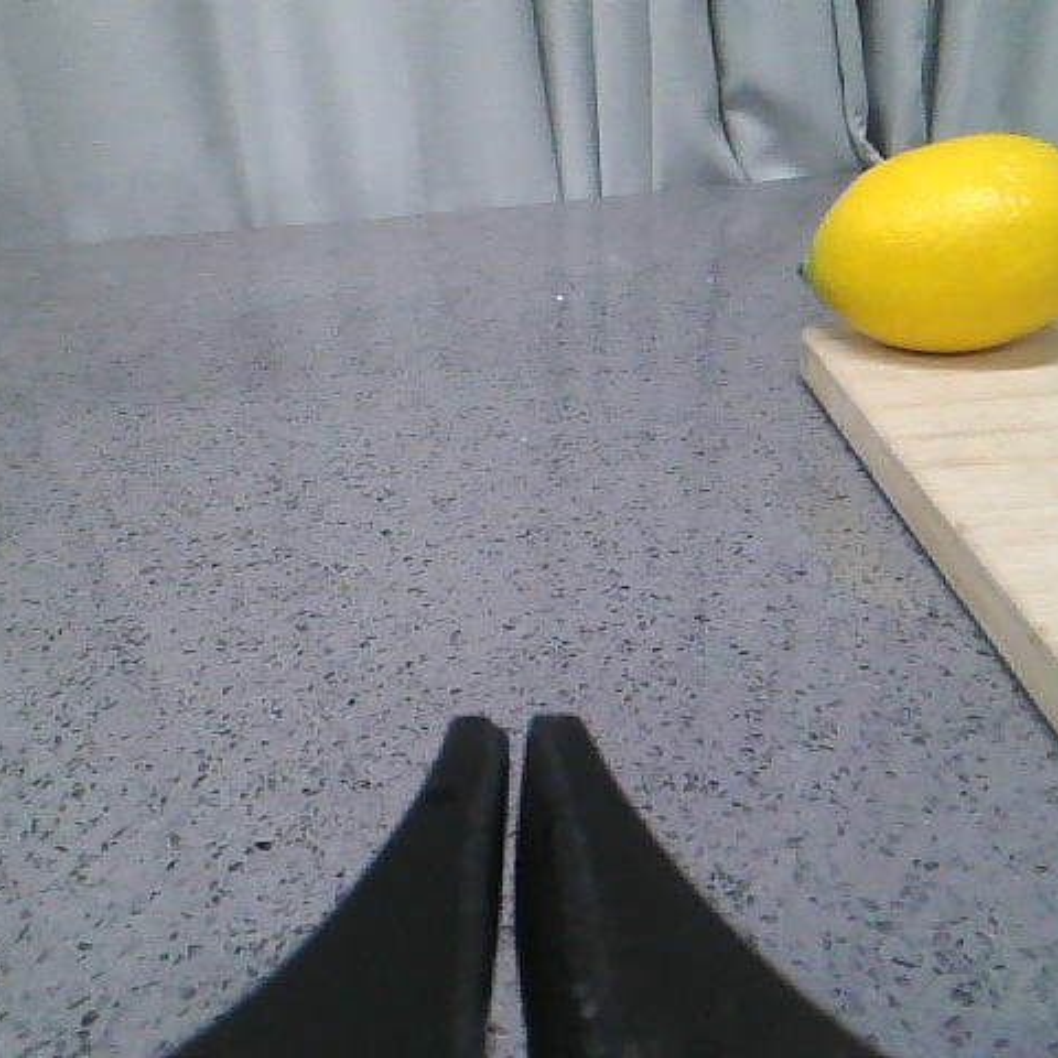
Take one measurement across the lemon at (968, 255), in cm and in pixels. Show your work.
True span ≈ 6.8 cm
Edge pixels: (892, 158), (1028, 331)
Apparent span = √((1028 − 892)² + (331 − 158)²) = 220 px
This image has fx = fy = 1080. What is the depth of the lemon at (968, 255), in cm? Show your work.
Depth = focal length × true span ÷ apparent span = 1080 × 6.8 ÷ 220 = 33.4 cm
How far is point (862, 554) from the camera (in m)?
0.290
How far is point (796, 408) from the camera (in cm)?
37.7
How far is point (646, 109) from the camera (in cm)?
66.7
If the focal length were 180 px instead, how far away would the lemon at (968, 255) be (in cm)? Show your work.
Depth = focal length × true span ÷ apparent span = 180 × 6.8 ÷ 220 = 5.6 cm
